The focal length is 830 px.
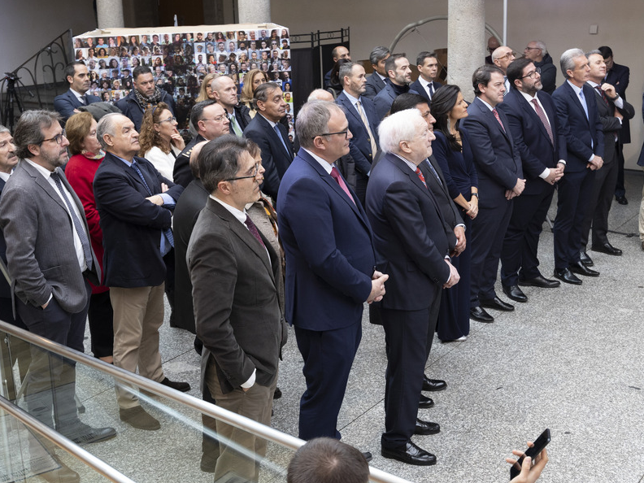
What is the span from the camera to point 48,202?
3766 millimetres

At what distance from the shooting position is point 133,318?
4413mm

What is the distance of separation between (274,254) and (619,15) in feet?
28.7

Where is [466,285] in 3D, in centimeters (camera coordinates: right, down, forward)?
(87, 26, 500)

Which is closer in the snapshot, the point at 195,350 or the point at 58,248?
the point at 58,248

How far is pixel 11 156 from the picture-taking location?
13.4ft

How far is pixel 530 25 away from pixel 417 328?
334 inches

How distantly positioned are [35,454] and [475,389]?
255 cm

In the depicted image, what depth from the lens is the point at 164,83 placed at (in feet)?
28.0

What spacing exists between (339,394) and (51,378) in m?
1.25

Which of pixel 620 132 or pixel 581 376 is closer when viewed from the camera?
pixel 581 376

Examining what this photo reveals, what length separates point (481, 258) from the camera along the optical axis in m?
5.83

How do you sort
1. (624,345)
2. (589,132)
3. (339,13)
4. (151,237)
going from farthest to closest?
1. (339,13)
2. (589,132)
3. (624,345)
4. (151,237)

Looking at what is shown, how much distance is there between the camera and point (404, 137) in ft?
12.8

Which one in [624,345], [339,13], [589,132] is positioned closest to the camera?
[624,345]

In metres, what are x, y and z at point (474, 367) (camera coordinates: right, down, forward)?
(0.92, 0.76, 5.05)

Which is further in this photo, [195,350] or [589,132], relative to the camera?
[589,132]

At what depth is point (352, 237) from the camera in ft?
12.1

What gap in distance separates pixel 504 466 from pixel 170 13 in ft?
45.7

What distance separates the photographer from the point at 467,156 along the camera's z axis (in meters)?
5.48

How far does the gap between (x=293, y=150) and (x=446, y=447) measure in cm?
259

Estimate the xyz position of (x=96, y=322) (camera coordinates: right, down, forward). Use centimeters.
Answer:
(-128, 46, 471)

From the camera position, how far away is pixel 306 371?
374cm
